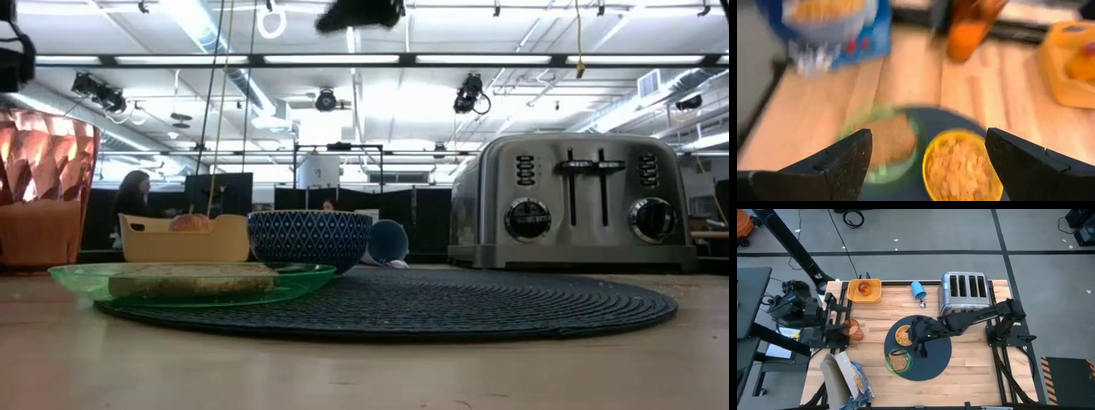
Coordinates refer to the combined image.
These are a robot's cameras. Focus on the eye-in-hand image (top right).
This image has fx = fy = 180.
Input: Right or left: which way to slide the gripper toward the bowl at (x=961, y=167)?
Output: Right.
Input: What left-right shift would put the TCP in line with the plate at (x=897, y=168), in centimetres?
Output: Left: 3.9 centimetres.
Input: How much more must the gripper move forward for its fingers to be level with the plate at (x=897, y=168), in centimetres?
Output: About 14.5 centimetres.
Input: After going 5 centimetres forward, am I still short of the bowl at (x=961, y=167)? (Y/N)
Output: Y.
